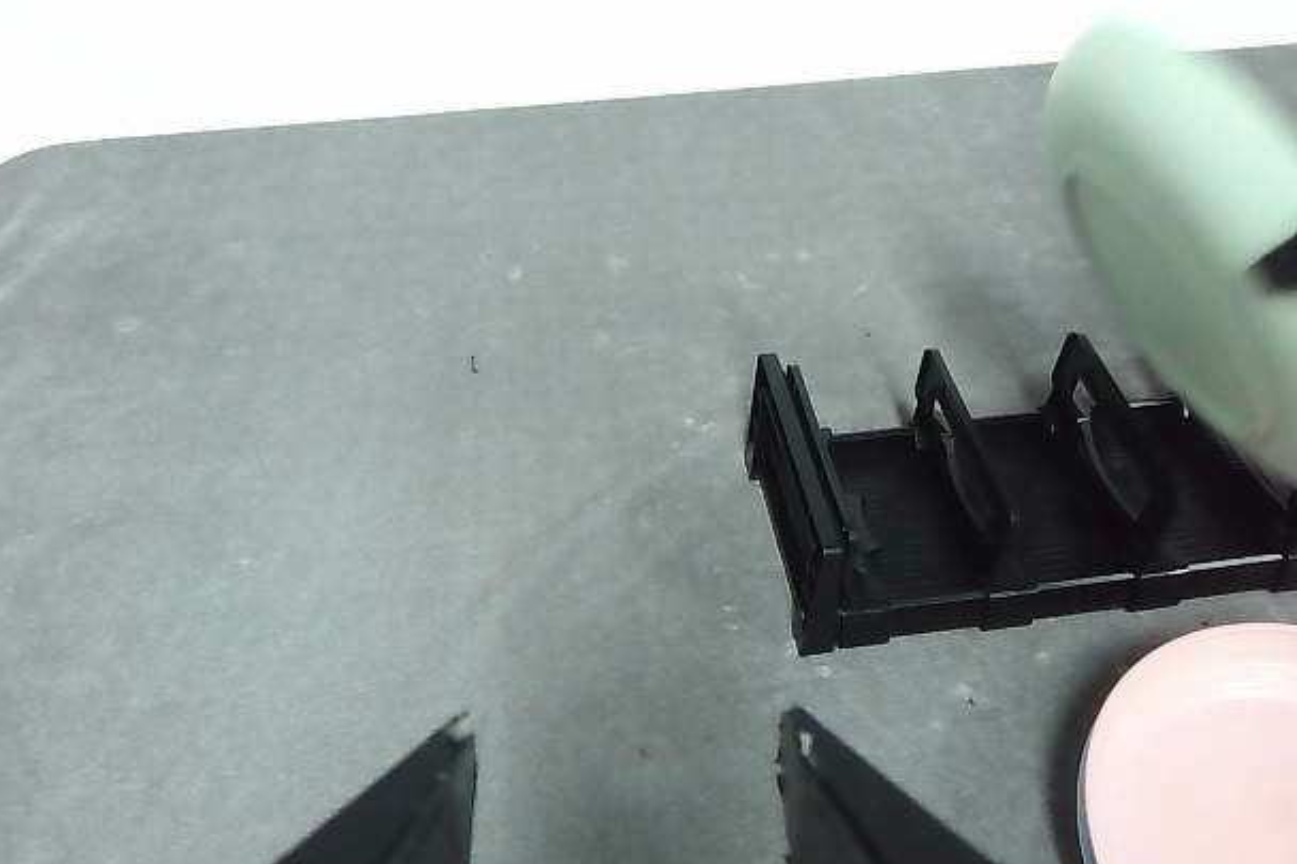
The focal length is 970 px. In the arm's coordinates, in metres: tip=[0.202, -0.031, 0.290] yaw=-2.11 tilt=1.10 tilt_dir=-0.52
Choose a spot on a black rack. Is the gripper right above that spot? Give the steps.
Black rack: at (1099, 500)
Spot straight below the gripper: below the image
Gap right in the image ≈ 0.216 m
Gap up in the image ≈ 0.259 m
Image right, in the arm's axes = (cos(yaw), sin(yaw)) = (cos(-2.11), sin(-2.11)) = (-0.513, -0.858)
Image up, in the arm's axes = (-sin(yaw), cos(yaw)) = (0.858, -0.513)
Move = gap right * image right + gap up * image up = 0.216 * (-0.513, -0.858) + 0.259 * (0.858, -0.513) = (0.111, -0.318) m
New position = tip + move = (0.202, -0.031) + (0.111, -0.318) = (0.313, -0.349) m
Length of the move = sqrt(0.111^2 + (-0.318)^2) = 0.337 m
Lined up (within 0.02 m)? 0.337 >= 0.02, so no
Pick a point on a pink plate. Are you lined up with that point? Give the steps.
Pink plate: at (1191, 756)
Spot straight below the gripper: below the image
Gap right in the image ≈ 0.219 m
Gap up in the image ≈ 0.133 m
Image right, in the arm's axes = (cos(yaw), sin(yaw)) = (cos(-2.11), sin(-2.11)) = (-0.513, -0.858)
Image up, in the arm's axes = (-sin(yaw), cos(yaw)) = (0.858, -0.513)
Move = gap right * image right + gap up * image up = 0.219 * (-0.513, -0.858) + 0.133 * (0.858, -0.513) = (0.002, -0.256) m
New position = tip + move = (0.202, -0.031) + (0.002, -0.256) = (0.204, -0.287) m
Length of the move = sqrt(0.002^2 + (-0.256)^2) = 0.256 m
Lined up (within 0.02 m)? 0.256 >= 0.02, so no
